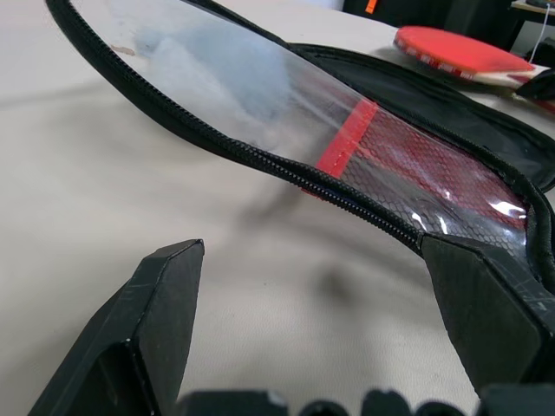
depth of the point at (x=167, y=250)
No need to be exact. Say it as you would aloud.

nine centimetres

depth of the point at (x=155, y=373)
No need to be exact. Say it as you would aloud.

six centimetres

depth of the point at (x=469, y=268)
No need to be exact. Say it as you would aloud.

eight centimetres

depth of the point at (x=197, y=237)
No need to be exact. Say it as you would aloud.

fifteen centimetres

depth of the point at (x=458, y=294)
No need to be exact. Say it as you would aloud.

eight centimetres

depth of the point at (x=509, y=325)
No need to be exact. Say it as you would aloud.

six centimetres

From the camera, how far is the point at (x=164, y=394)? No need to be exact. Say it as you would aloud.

seven centimetres

